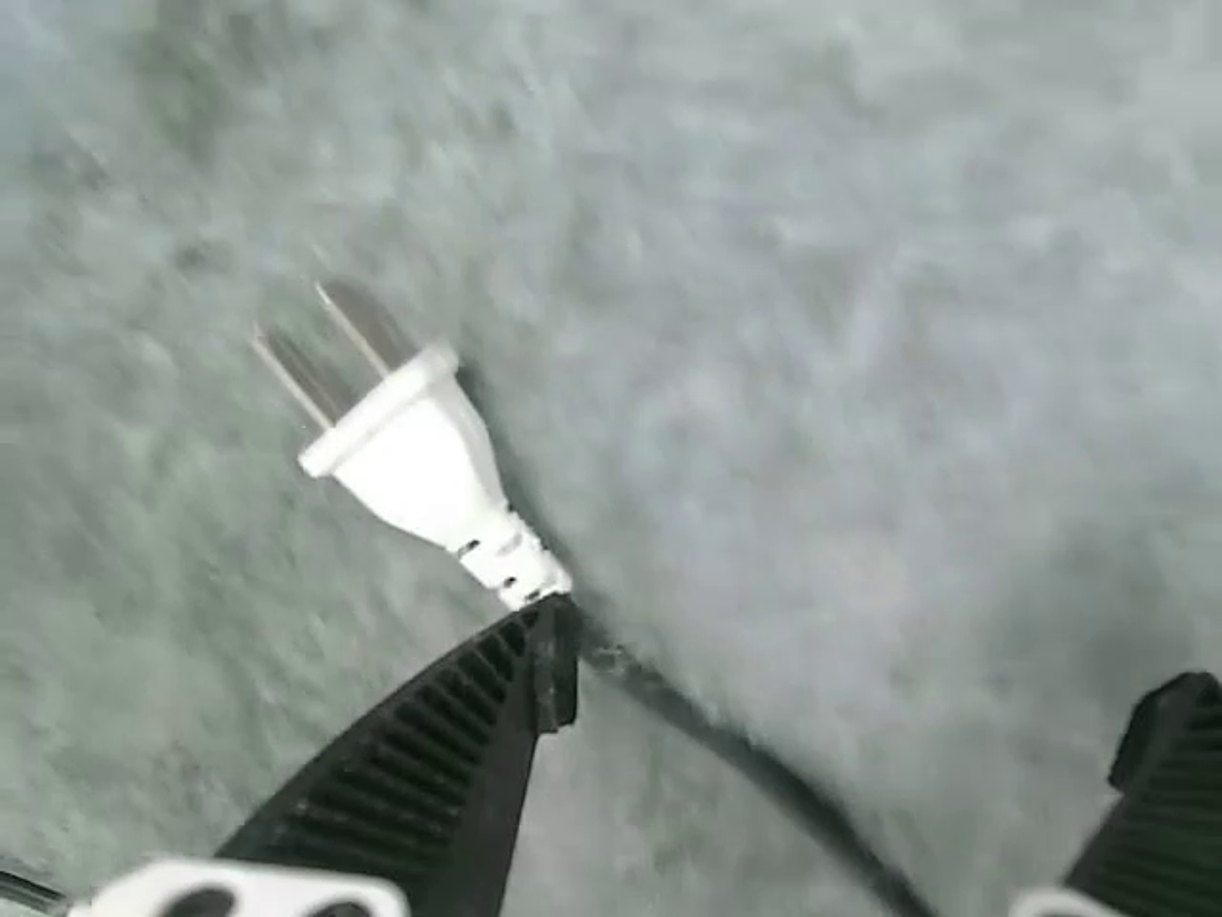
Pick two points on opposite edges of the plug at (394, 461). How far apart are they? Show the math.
Real span ≈ 2.1 cm
Edges: (346, 487), (480, 418)
Span in the image = √((480 - 346)² + (487 - 418)²) = 151 px
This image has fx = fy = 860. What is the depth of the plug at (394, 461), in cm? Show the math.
Depth = focal length · real span / span in the image = 860 · 2.1 / 151 = 12.0 cm
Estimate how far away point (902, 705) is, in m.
0.130
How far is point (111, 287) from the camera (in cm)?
12.7
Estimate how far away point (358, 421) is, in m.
0.116
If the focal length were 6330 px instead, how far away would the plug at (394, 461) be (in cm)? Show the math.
Depth = focal length · real span / span in the image = 6330 · 2.1 / 151 = 88.0 cm
